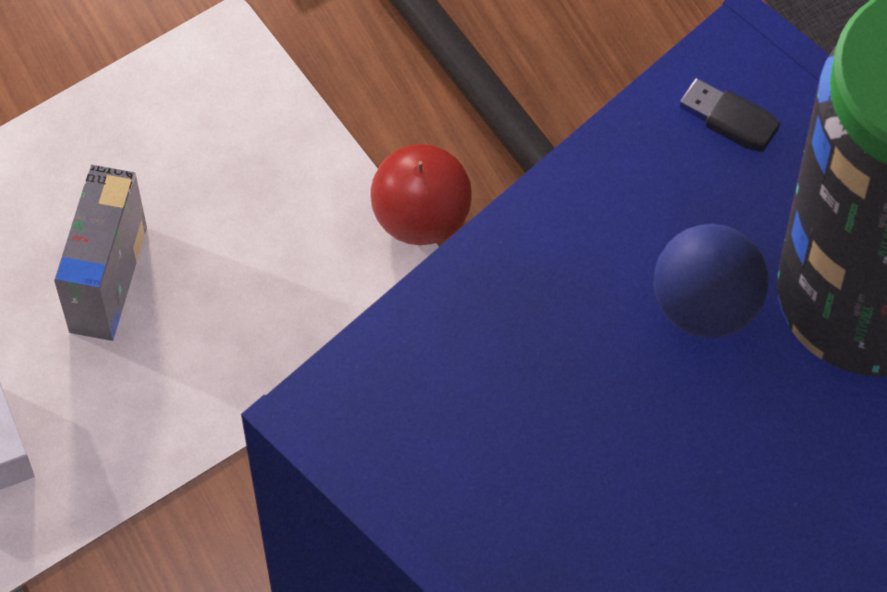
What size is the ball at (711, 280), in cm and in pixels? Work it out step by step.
Physical size ~ 3.9 cm
Edge pixels: (654, 280), (768, 280)
Apparent size = 768 - 654 = 114 px
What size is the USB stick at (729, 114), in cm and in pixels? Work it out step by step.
Physical size ~ 3.6 cm
Edge pixels: (687, 92), (772, 137)
Apparent size = sqrt((772 - 687)**2 + (137 - 92)**2) = 96 px
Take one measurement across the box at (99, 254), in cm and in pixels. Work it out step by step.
Physical size ~ 10.6 cm
Edge pixels: (76, 333), (125, 170)
Apparent size = sqrt((125 - 76)**2 + (333 - 170)**2) = 170 px
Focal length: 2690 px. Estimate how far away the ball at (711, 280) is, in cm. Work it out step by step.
Distance = focal length * physical size / apparent size = 2690 * 3.9 / 114 = 92.0 cm
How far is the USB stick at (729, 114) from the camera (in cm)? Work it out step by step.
Distance = focal length * physical size / apparent size = 2690 * 3.6 / 96 = 100.9 cm
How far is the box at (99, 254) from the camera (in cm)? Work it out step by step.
Distance = focal length * physical size / apparent size = 2690 * 10.6 / 170 = 167.7 cm
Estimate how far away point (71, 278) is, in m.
1.597
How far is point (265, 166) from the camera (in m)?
1.713
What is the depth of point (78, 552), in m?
1.594
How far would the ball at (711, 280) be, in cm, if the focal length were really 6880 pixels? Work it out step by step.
Distance = focal length * physical size / apparent size = 6880 * 3.9 / 114 = 235.4 cm
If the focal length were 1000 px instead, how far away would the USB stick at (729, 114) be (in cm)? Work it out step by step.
Distance = focal length * physical size / apparent size = 1000 * 3.6 / 96 = 37.5 cm
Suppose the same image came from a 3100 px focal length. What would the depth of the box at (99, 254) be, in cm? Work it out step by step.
Distance = focal length * physical size / apparent size = 3100 * 10.6 / 170 = 193.3 cm
